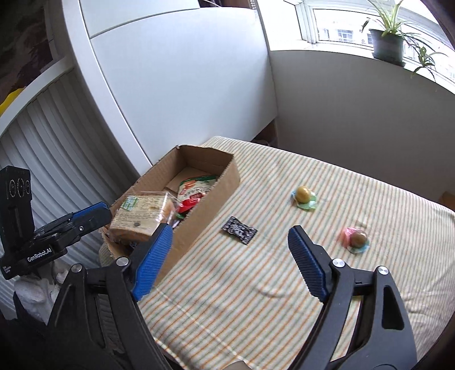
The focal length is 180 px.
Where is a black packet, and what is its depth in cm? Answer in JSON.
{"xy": [239, 229], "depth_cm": 25.9}
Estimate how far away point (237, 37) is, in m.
0.440
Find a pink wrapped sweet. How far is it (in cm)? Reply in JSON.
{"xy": [355, 238], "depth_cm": 18.9}
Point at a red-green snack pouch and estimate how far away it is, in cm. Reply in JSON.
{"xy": [196, 190], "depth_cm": 31.2}
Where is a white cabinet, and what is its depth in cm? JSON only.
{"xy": [181, 77], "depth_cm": 36.7}
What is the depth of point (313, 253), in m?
0.078
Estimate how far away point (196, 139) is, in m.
0.472
